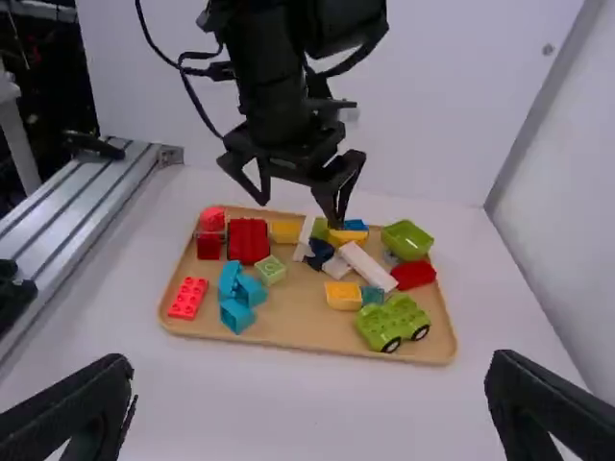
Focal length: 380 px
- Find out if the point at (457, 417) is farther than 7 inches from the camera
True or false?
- True.
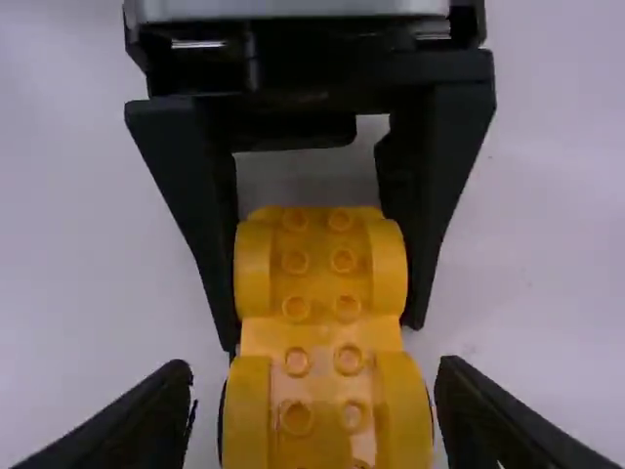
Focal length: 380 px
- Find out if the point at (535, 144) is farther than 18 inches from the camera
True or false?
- False.
